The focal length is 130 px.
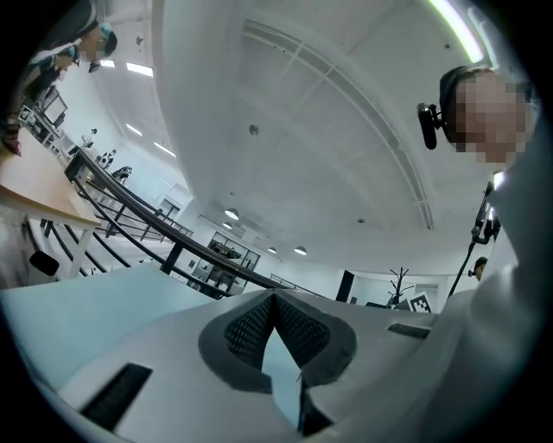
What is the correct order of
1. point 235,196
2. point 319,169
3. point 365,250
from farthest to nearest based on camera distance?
point 235,196
point 365,250
point 319,169

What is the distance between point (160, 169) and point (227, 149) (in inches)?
129.72

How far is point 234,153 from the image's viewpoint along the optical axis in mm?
3020

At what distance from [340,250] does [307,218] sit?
70.08 inches

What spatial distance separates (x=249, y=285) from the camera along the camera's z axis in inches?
270.20

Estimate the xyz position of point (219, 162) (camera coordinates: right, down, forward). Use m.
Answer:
(-1.529, -1.656, 3.264)

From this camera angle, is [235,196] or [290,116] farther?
[235,196]

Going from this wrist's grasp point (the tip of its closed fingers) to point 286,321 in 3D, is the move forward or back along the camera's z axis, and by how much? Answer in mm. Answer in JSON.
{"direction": "back", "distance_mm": 26}

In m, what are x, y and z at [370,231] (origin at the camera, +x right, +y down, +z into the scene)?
(2.631, 0.259, 3.150)

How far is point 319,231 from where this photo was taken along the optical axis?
4.111 metres

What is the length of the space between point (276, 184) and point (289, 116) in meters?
1.693

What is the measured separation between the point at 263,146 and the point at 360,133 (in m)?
1.918

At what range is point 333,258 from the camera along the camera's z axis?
4.710 meters

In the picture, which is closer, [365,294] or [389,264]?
[389,264]

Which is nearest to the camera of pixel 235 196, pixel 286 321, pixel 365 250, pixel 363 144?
pixel 286 321

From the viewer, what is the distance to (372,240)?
3.340m

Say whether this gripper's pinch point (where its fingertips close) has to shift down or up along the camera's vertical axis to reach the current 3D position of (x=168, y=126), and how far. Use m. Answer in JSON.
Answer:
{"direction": "up", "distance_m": 1.521}

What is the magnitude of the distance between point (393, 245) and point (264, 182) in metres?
4.162

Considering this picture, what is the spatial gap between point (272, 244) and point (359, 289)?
4.298m

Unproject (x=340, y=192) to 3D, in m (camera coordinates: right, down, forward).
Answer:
(1.464, -0.671, 2.739)

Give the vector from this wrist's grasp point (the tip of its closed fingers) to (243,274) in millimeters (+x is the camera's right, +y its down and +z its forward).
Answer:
(-233, 317, 757)

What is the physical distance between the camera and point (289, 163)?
2716 mm

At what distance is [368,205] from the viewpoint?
103.72 inches

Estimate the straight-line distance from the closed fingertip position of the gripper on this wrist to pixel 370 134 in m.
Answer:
2.602

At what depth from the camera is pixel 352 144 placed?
187.6 cm

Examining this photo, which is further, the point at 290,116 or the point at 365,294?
the point at 365,294

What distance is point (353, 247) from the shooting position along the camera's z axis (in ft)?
12.874
